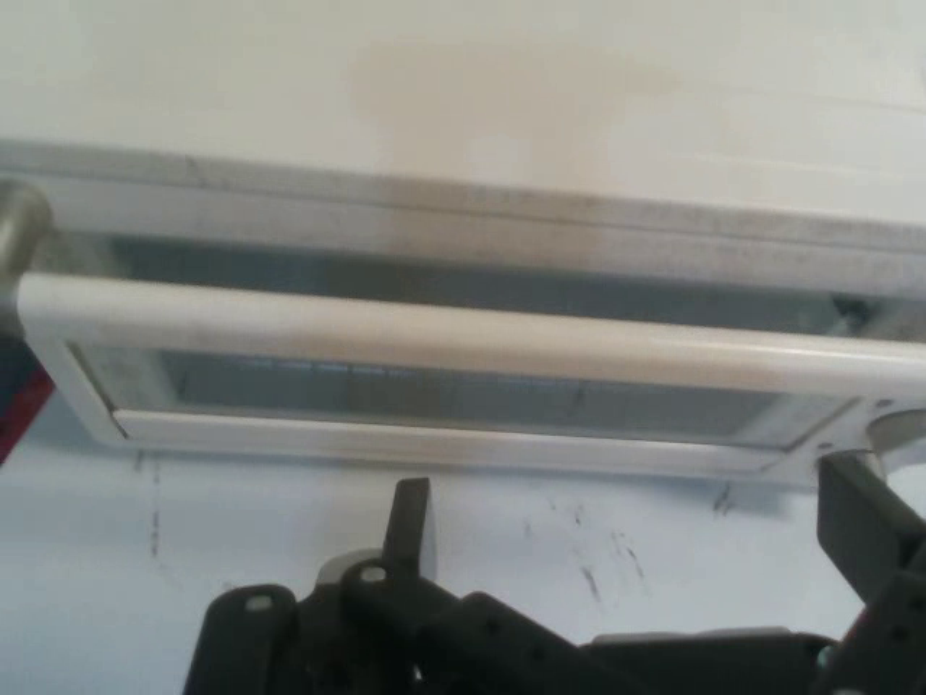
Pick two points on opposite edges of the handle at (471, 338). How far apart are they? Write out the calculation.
Physical span ≈ 2.1 cm
Endpoints: (469, 371), (474, 310)
Span in the image = √((474 − 469)² + (371 − 310)²) = 61 px
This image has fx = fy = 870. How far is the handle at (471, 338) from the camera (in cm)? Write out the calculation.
Distance = focal length × physical span ÷ span in the image = 870 × 2.1 ÷ 61 = 30.0 cm
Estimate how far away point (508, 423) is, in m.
0.517
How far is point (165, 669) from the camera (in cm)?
49.5
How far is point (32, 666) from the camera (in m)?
0.487
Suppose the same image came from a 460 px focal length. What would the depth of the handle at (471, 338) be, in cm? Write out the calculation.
Distance = focal length × physical span ÷ span in the image = 460 × 2.1 ÷ 61 = 15.8 cm
